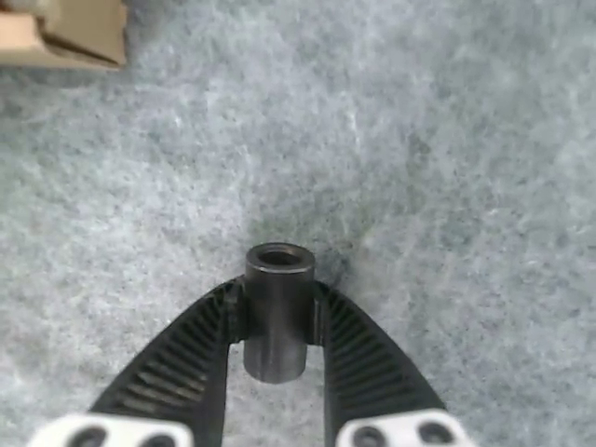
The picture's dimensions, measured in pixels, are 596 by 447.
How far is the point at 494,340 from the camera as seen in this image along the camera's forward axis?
0.437 feet

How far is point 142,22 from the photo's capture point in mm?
110

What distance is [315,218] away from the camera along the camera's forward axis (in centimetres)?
12.3

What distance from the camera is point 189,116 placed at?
0.116m

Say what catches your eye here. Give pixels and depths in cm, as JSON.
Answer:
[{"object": "held sleeve", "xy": [277, 307], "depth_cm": 10.9}]

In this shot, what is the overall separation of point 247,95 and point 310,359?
3.21 inches

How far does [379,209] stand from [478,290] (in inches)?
1.58

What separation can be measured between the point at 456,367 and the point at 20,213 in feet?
0.455

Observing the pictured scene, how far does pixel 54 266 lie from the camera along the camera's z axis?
12.3cm

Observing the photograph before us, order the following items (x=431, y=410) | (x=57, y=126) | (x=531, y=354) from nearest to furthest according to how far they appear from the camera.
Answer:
(x=431, y=410) < (x=57, y=126) < (x=531, y=354)

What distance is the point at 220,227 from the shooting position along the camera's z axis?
12.3 centimetres

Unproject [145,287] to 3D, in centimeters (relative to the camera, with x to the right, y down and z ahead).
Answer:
(-4.8, 1.9, 12.5)

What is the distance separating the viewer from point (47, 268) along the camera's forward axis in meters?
0.123

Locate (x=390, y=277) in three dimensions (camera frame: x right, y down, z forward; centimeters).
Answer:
(2.5, 1.6, 12.7)

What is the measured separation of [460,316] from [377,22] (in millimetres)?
89

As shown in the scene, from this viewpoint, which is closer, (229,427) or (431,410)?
(431,410)

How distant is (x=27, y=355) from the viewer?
0.417 feet

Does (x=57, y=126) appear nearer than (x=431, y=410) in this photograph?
No
